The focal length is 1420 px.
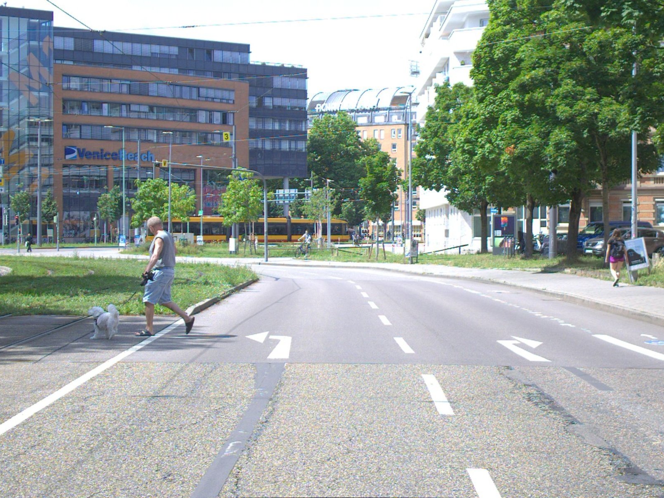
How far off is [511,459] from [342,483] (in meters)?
1.48

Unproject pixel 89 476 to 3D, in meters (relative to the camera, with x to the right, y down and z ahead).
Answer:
(-1.53, 1.43, 8.99)

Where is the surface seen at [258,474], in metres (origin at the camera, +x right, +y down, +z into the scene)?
(-0.47, 1.43, 9.08)

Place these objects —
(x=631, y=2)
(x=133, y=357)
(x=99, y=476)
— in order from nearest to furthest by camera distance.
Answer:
(x=99, y=476) < (x=133, y=357) < (x=631, y=2)

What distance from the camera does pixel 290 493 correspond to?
8459 mm

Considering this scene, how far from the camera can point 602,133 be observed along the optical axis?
48749mm

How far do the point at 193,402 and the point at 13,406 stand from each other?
5.13 ft

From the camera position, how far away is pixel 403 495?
8.35m

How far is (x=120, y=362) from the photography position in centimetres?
1593

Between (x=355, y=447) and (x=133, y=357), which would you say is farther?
(x=133, y=357)

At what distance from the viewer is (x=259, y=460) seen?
9.72 m

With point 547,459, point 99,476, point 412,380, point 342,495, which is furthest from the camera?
point 412,380

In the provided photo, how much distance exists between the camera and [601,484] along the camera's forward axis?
901cm

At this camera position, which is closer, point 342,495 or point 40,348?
point 342,495

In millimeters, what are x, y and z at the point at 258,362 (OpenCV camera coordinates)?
(-843, 1284, 16277)

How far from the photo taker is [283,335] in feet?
68.5

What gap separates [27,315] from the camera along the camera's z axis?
24280mm

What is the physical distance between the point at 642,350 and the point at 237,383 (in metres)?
7.67

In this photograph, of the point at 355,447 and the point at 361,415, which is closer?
the point at 355,447

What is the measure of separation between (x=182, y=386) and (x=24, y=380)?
1.72 m

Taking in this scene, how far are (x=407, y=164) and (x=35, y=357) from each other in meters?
63.1

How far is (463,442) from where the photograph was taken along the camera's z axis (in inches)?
417

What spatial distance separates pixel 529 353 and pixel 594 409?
6023 millimetres
